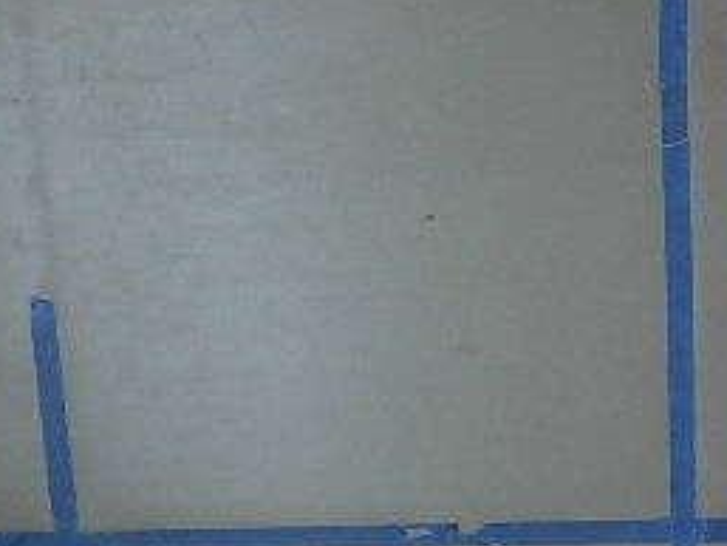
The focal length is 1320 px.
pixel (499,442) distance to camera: 0.524 meters.
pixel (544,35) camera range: 0.474 meters.
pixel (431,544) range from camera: 0.541 meters.
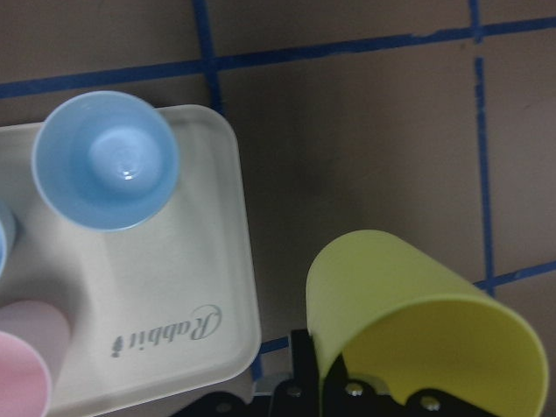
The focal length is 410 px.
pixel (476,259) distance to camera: 0.397 meters.
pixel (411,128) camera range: 0.363 meters.
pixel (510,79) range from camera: 0.381 meters.
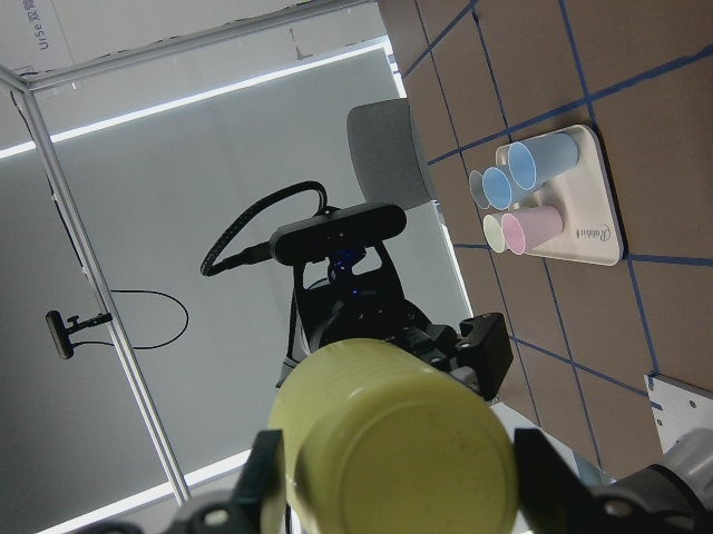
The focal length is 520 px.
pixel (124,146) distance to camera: 2.193 meters.
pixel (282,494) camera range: 0.117 meters.
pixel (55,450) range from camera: 2.329 meters.
